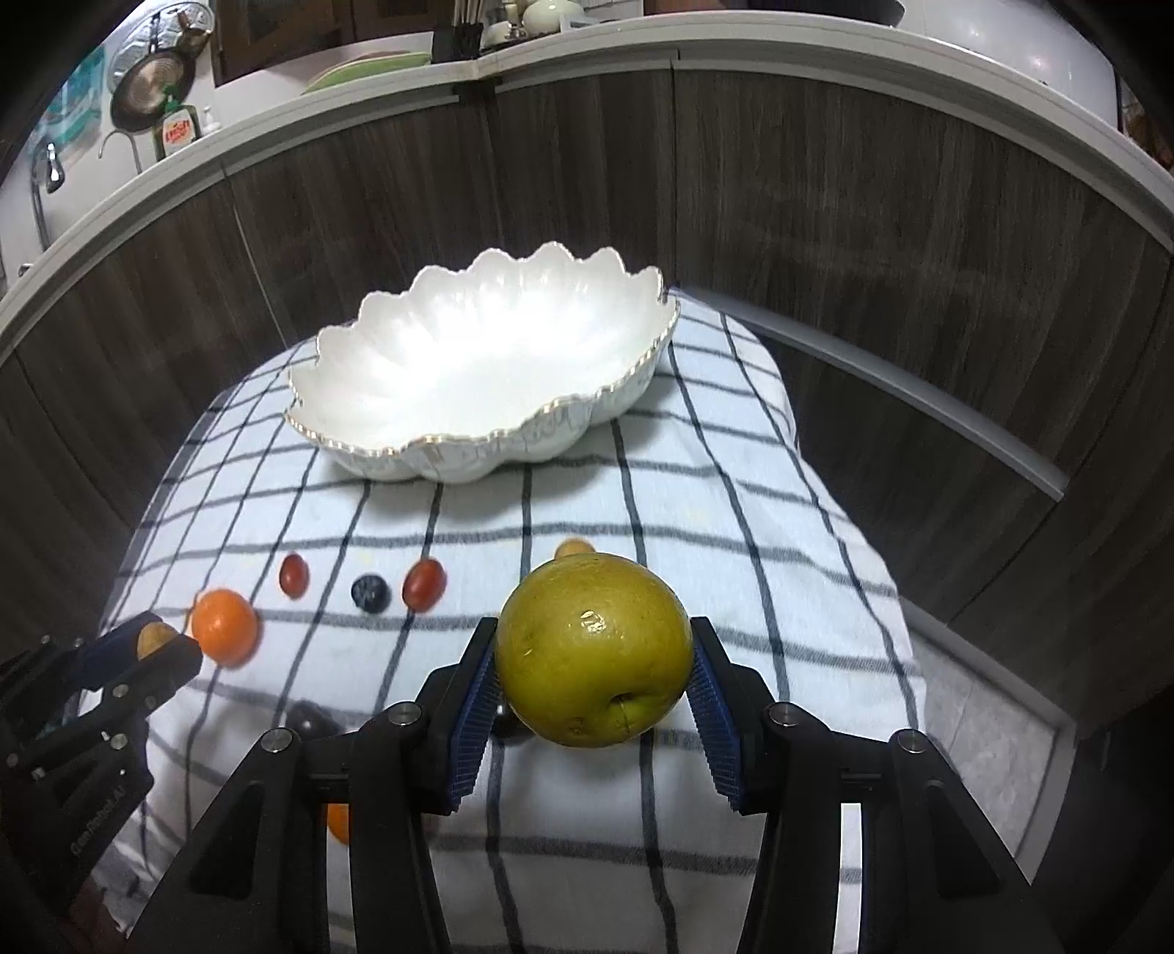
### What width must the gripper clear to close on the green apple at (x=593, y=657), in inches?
1.7 in

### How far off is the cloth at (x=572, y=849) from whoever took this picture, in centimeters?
13.7 cm

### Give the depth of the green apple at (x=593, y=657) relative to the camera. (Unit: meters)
0.083 m

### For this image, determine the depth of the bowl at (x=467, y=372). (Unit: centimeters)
35.2 cm

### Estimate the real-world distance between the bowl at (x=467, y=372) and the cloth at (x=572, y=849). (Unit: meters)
0.337 m

